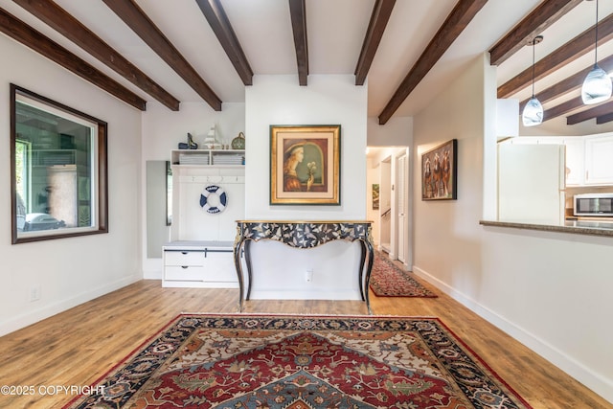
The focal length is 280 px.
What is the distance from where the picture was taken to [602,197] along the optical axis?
13.4ft

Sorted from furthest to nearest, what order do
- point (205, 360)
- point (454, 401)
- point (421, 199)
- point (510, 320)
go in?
1. point (421, 199)
2. point (510, 320)
3. point (205, 360)
4. point (454, 401)

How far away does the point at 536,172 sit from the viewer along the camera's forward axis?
2717 millimetres

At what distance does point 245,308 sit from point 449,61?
330cm

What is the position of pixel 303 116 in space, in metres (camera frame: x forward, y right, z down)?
(3.19, -0.04, -1.01)

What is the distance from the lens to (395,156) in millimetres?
5605

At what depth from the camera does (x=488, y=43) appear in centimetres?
254

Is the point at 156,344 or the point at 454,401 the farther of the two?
the point at 156,344

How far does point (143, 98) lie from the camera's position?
3883 millimetres

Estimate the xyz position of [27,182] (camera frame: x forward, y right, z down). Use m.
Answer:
(2.56, -2.57, -0.20)

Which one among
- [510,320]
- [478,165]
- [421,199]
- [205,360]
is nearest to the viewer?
[205,360]

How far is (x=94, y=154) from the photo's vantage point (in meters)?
3.33

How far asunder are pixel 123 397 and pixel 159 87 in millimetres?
3321

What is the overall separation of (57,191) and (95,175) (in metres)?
0.50

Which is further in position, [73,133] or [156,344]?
[73,133]

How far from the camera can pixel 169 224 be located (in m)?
4.08

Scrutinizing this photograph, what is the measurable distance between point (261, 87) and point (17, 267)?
2.85 meters

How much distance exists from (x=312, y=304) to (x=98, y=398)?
1.95 metres

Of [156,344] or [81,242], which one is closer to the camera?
[156,344]

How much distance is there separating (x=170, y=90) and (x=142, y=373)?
10.7ft

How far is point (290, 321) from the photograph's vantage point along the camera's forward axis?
8.37 feet

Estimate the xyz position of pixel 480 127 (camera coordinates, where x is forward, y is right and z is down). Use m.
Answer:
(2.76, 1.73, -0.76)

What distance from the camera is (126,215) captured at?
379cm
